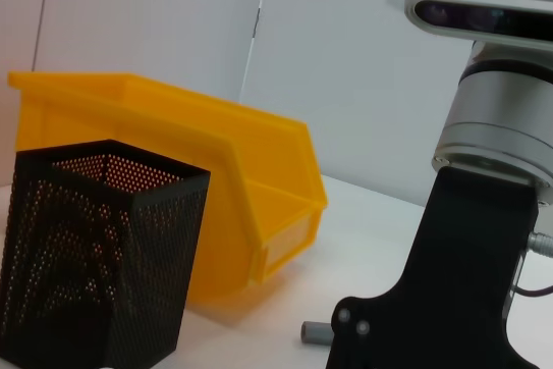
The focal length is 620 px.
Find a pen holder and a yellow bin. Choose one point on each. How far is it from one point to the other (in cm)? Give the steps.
Pen holder: at (106, 214), depth: about 28.7 cm
Yellow bin: at (267, 200), depth: about 51.6 cm
Offset in the image plane: about 6.4 cm
Depth offset = 51.6 - 28.7 = 22.9 cm
Distance = sqrt(offset in the image plane^2 + depth offset^2) = sqrt(6.4^2 + 22.9^2) = 23.8 cm
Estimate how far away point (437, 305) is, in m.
0.223
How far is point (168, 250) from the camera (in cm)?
32.2
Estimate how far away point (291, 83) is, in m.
0.885
